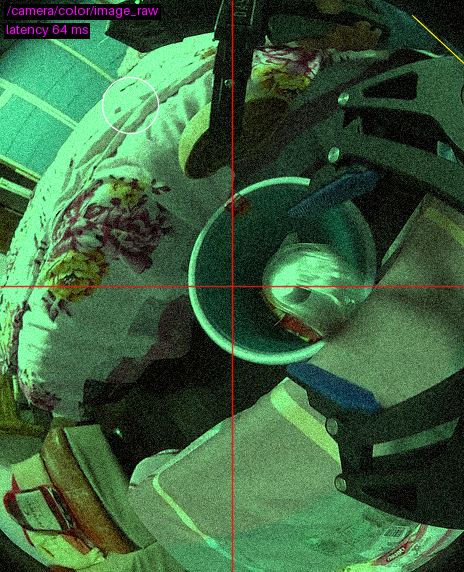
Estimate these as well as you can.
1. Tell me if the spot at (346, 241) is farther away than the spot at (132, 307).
no
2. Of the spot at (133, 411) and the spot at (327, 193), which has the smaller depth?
the spot at (327, 193)
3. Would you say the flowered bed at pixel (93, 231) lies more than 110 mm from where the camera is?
yes
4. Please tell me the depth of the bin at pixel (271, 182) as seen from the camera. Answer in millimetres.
~269 mm
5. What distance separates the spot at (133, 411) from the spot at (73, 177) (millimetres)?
~1049 mm
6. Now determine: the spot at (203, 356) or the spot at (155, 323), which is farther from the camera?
the spot at (203, 356)
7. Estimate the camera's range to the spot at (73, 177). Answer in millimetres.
~289 mm
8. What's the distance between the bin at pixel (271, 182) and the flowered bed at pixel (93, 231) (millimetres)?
~258 mm
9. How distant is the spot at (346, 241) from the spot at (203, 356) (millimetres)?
~679 mm
